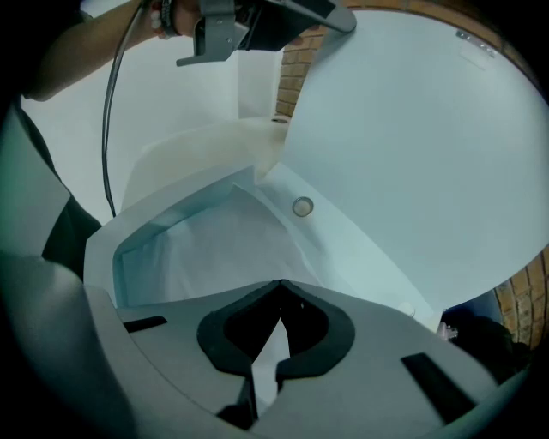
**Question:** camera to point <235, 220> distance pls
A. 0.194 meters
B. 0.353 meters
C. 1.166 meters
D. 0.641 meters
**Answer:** A

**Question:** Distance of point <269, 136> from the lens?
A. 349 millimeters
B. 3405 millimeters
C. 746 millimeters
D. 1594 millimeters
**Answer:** A

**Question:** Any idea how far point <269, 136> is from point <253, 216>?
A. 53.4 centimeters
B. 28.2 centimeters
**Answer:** B

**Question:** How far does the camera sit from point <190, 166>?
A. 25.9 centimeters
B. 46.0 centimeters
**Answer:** A

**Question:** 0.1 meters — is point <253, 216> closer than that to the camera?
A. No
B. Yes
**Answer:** A

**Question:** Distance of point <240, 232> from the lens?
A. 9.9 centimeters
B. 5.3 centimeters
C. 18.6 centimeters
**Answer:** C

